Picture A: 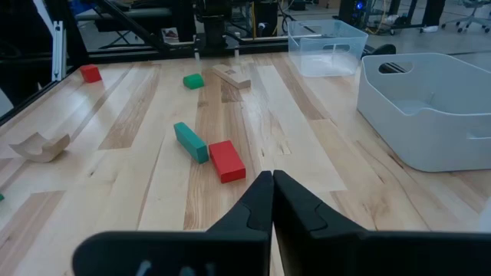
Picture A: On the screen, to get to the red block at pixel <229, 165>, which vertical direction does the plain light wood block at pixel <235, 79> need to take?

down

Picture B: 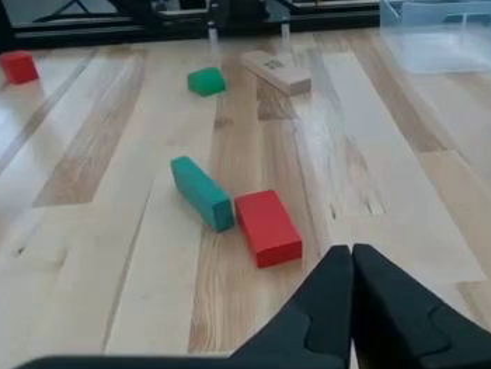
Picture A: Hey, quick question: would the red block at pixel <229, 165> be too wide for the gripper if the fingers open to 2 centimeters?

Yes.

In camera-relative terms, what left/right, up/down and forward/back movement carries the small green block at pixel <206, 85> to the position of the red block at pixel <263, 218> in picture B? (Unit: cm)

8.3 right, 13.6 down and 20.2 back

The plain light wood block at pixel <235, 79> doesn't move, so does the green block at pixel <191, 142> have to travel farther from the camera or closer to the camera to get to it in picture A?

farther

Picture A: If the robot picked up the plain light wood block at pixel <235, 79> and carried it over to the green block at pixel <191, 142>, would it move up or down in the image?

down

